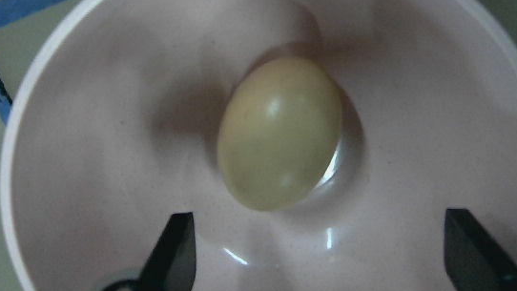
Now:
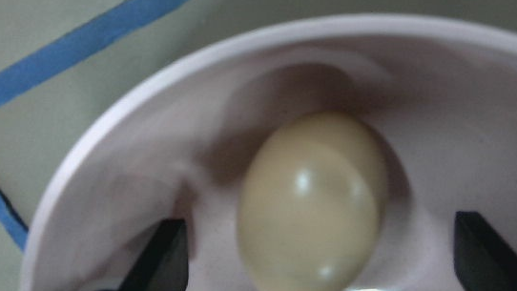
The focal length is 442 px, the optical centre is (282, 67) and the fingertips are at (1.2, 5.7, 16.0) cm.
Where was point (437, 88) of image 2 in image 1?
[384, 49]
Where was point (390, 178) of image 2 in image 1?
[344, 116]
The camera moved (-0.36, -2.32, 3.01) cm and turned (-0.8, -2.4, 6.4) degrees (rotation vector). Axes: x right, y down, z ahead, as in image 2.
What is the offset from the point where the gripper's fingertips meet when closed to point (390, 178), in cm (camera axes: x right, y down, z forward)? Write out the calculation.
In image 1: (344, 116)
Lens distortion: small
With the camera's turn undone = (344, 116) rotated by (0.8, 2.4, -6.4) degrees = (368, 102)
Disparity in y = 102 − 178 = -76 px
Pixels from centre = 102 − 67 = 35 px
Depth = (focal length × move down − pixels from centre × move ahead) / disparity = (442 × (-2.32) − 35 × 3.01) / (-76) = (-1025.44 − 105.35) / (-76) = -1130.79 / (-76) = 14.9 cm
Right of the camera = (x − centre x) × depth / focal length = (390 − 282) × 14.9 / 442 = 3.6 cm
Down from the camera = (y − centre y) × depth / focal length = (178 − 67) × 14.9 / 442 = 3.7 cm
From the fingertips = (right, down, depth) − fingertips = (3.6, 3.7, 14.9) − (1.2, 5.7, 16.0) = (2.4, -2.0, -1.1) cm
Is that point where the fingertips would close? no
